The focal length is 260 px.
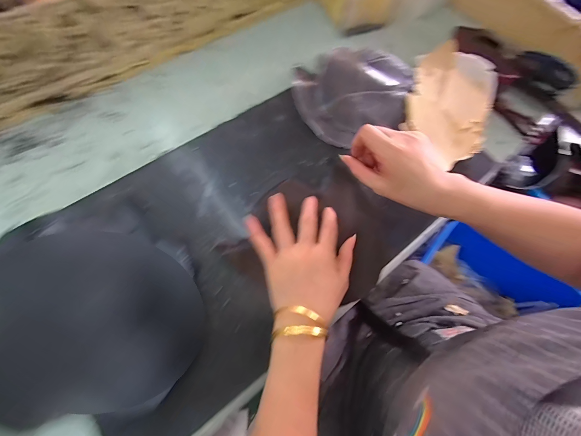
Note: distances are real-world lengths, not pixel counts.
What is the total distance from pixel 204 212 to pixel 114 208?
0.11 m

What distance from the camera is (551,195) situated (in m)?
1.22

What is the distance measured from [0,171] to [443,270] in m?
0.97

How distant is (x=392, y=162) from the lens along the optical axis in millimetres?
258

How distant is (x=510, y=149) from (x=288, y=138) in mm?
384

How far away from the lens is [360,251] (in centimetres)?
33.3

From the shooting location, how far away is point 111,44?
40.8 cm

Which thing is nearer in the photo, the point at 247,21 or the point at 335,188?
the point at 335,188

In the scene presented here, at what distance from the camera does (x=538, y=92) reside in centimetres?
46.4

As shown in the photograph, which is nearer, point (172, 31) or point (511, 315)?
point (172, 31)

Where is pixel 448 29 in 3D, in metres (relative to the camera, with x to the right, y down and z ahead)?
(0.327, -0.389, 0.539)

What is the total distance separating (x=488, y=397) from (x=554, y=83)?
1.888 ft

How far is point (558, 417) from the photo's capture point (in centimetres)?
15.0

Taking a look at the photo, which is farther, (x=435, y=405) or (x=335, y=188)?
(x=335, y=188)

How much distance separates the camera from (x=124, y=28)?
0.40 meters

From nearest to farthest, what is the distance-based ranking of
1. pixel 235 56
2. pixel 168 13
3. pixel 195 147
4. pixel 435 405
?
pixel 435 405
pixel 195 147
pixel 168 13
pixel 235 56

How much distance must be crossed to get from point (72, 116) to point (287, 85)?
34.0cm

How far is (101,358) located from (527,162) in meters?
0.71

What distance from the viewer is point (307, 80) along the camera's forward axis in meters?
0.42

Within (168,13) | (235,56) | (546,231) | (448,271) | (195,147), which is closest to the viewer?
(546,231)

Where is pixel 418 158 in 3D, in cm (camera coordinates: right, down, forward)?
(12.5, -5.9, 25.6)

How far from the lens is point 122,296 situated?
11.60 inches

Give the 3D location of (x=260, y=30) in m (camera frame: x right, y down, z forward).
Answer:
(-0.062, -0.382, 0.533)
